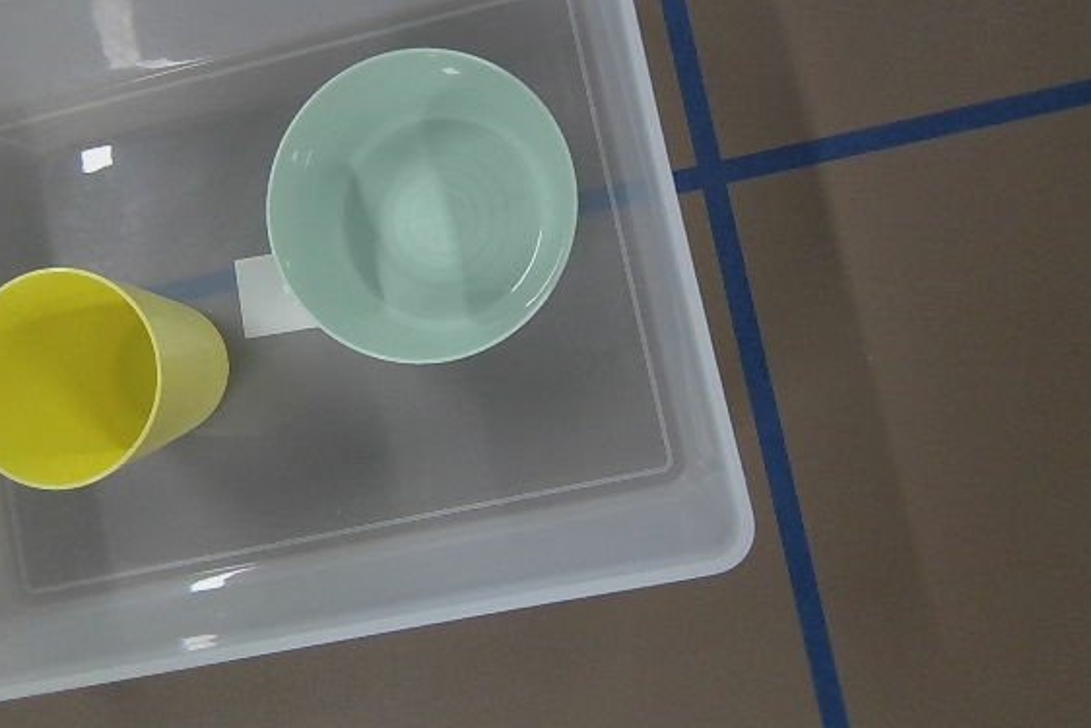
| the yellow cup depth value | 37.0 centimetres |
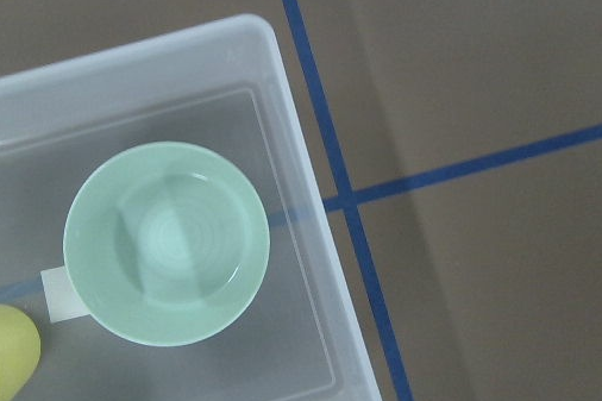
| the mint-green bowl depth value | 36.4 centimetres |
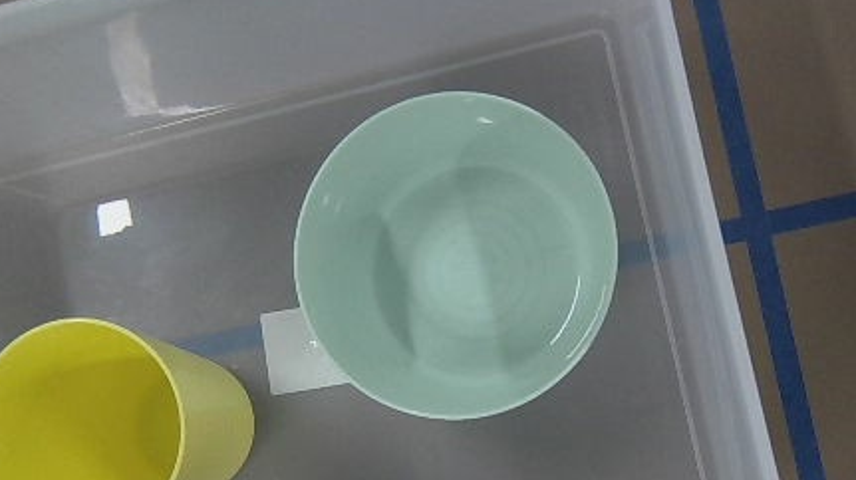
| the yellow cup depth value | 36.5 centimetres |
